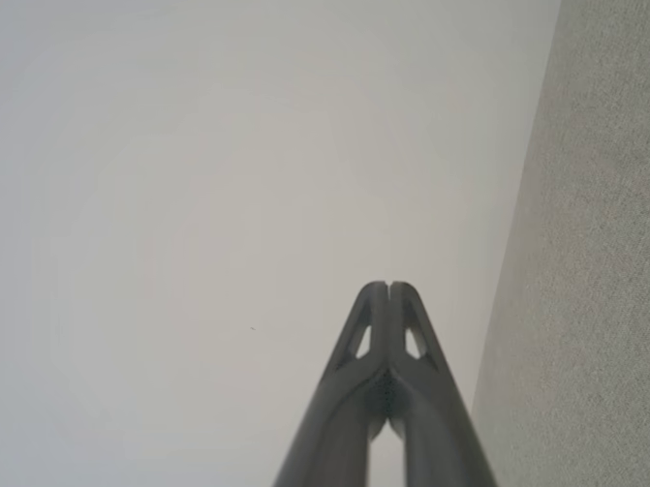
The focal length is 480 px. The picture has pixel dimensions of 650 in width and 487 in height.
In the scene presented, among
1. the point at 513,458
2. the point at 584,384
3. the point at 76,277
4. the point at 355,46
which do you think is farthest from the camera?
the point at 76,277

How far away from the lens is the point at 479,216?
56.8 cm

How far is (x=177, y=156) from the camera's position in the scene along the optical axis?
1.808 ft

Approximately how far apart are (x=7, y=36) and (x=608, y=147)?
1.828ft

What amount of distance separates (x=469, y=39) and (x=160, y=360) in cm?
56.9

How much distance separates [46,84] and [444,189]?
44.3 cm

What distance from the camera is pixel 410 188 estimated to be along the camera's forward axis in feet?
1.816

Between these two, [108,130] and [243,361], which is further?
[243,361]

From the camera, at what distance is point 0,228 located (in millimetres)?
605

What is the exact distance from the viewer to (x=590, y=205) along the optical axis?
23.9 centimetres

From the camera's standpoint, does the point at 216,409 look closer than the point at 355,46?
No

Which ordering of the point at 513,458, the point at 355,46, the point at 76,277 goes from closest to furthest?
the point at 513,458, the point at 355,46, the point at 76,277

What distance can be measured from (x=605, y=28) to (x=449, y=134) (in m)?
0.296

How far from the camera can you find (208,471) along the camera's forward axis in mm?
800

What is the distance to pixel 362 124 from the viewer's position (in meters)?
0.522

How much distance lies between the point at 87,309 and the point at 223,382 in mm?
203

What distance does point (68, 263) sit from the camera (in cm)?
62.4

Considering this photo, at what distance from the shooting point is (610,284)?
21.9cm

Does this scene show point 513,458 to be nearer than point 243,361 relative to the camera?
Yes

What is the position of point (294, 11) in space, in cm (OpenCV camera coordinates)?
(-3.1, -23.4, 47.3)

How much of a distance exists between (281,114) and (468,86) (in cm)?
20.7

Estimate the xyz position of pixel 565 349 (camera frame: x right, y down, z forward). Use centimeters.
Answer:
(14.2, 6.3, 27.1)

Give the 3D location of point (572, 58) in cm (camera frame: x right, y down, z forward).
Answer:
(15.3, -11.4, 27.3)
